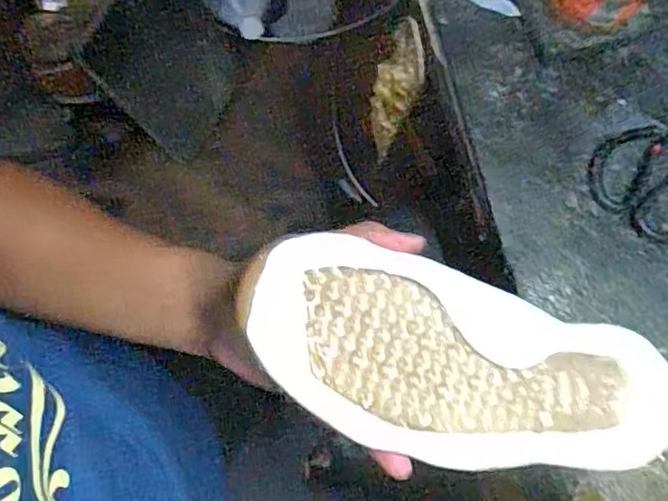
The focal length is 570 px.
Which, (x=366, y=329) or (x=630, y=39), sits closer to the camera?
(x=366, y=329)

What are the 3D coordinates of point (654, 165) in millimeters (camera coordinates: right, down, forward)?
(284, -76, 511)

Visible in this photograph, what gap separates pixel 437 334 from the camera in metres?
0.342

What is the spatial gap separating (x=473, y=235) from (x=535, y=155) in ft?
0.314

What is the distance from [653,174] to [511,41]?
17.7 centimetres

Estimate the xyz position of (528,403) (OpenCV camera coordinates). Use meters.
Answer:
(0.122, 0.097, 0.361)

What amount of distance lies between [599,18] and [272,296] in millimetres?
432

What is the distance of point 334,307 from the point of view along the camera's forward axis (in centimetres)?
31.5

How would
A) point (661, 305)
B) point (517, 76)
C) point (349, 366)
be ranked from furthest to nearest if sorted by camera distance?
point (517, 76) > point (661, 305) > point (349, 366)

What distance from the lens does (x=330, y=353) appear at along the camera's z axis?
0.312 meters

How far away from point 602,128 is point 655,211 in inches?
3.40

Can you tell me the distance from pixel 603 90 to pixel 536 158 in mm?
95

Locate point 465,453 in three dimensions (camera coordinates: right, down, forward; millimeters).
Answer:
(75, 117, 329)

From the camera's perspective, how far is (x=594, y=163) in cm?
51.0

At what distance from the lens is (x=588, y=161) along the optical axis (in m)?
0.512

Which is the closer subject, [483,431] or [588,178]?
[483,431]

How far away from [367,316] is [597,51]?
0.382 meters

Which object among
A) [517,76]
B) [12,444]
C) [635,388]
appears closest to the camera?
[12,444]

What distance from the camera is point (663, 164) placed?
0.511 m

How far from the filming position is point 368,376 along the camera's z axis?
32.1 cm

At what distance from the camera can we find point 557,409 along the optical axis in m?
0.369

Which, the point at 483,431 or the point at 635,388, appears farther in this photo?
the point at 635,388

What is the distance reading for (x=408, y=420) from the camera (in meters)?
0.329
